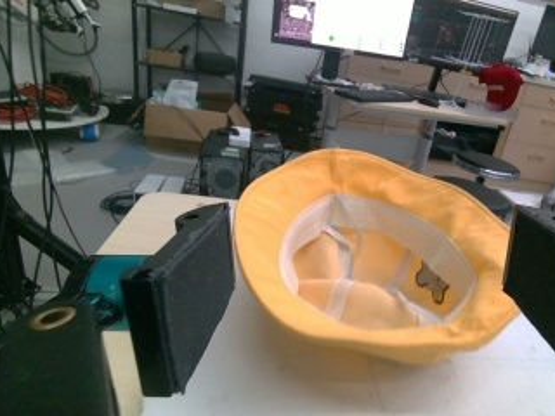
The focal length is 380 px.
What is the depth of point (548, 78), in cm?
281.1
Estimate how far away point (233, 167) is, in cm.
148.0
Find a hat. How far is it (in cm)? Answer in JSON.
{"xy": [500, 75], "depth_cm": 164.4}
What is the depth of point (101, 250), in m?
0.350
